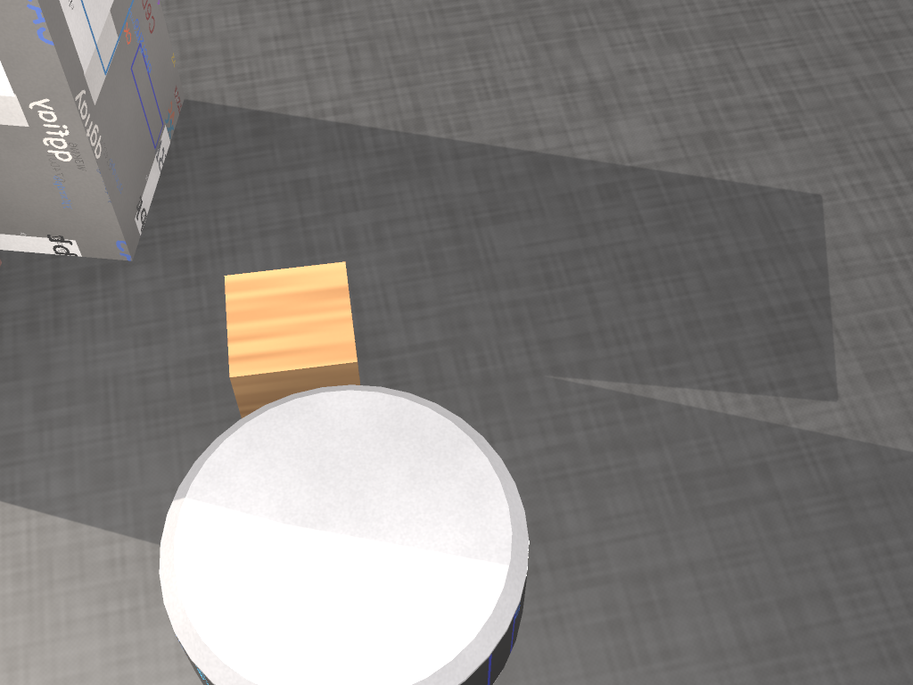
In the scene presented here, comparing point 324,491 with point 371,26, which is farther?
point 371,26

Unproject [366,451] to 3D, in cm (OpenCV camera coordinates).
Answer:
(-2.2, 2.6, 28.9)

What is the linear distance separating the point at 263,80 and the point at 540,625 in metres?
0.21

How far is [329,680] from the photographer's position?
259 mm

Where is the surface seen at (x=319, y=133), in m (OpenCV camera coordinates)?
(-0.044, -0.068, 0.394)

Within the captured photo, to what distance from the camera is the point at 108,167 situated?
0.34 m

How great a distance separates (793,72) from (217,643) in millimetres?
270

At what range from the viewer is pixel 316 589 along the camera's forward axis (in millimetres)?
270

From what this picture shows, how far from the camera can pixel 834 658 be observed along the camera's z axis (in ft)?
0.97

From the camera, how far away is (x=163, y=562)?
0.28m

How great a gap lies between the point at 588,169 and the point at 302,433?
14.4cm

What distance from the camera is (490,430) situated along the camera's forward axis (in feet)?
1.09

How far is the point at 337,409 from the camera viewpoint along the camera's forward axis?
296 mm

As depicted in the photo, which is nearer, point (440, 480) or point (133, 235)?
point (440, 480)

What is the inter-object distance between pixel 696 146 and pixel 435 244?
3.64 inches

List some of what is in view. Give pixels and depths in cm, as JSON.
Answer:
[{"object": "can", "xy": [347, 547], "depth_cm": 27.6}]

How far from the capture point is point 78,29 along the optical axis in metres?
0.31

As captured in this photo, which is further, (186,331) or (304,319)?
(186,331)
